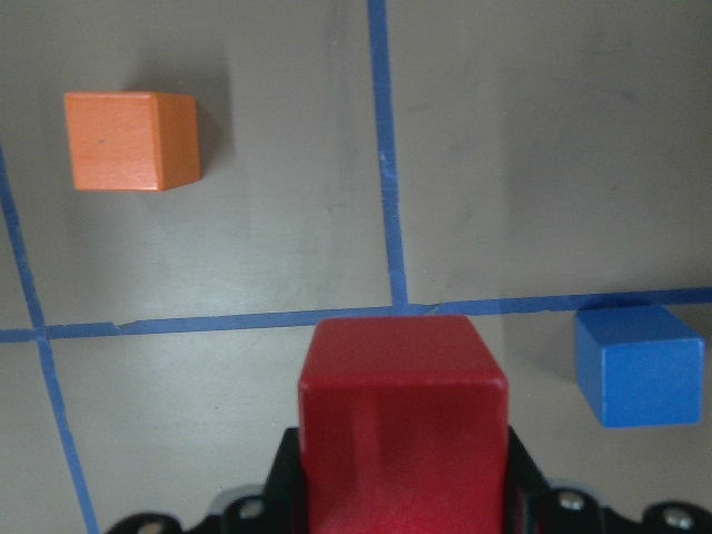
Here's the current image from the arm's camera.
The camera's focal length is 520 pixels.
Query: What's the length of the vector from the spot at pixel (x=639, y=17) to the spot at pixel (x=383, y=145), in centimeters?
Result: 14.5 centimeters.
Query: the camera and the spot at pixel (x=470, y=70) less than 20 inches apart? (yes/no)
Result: Yes.
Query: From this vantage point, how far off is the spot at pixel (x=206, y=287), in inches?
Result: 12.9 inches.
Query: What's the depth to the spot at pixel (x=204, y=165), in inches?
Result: 12.1 inches.
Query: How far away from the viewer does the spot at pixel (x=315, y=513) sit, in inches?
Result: 5.1 inches.
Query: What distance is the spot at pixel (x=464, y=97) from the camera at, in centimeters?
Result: 28.2 centimeters.
